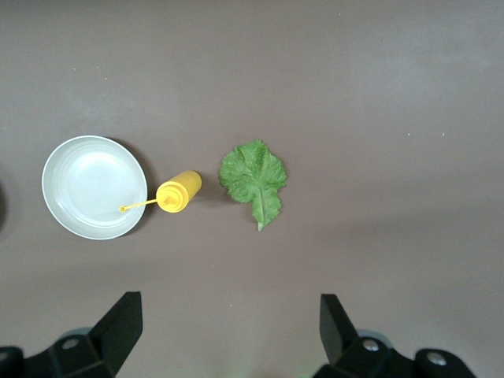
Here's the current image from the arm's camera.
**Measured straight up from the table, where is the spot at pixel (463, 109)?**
0 mm

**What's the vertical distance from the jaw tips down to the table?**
428 mm

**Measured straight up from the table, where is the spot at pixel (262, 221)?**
18 mm

